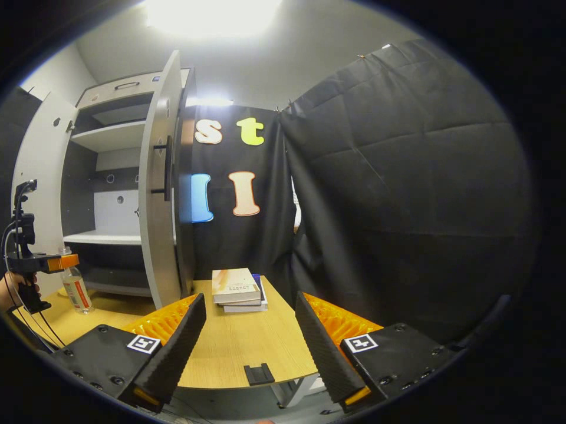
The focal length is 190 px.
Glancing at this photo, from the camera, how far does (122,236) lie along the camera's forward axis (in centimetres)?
50.0

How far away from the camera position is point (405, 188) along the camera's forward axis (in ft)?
1.933

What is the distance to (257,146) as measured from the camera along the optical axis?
49.91 inches

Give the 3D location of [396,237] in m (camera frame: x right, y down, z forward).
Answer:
(0.446, 0.104, 0.629)

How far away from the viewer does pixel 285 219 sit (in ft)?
4.094

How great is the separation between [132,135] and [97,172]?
0.350 metres

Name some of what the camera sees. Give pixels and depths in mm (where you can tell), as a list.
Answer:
- pale wooden worktop [232, 347]: 415 mm
- bright ceiling light [211, 15]

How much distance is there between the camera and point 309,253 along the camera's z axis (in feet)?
3.578

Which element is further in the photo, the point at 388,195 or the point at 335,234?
the point at 335,234

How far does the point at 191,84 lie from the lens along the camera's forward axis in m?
0.535

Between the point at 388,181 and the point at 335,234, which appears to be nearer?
the point at 388,181

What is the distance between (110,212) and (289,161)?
1174 millimetres

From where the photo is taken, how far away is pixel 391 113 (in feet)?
1.928

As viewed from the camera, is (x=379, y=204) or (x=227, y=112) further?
(x=227, y=112)

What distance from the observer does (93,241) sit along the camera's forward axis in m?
0.403

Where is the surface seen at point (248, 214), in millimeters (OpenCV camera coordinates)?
(-214, 15, 1155)

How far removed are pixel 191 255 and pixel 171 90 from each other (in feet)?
2.451

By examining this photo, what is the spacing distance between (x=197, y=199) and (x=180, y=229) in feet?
1.544
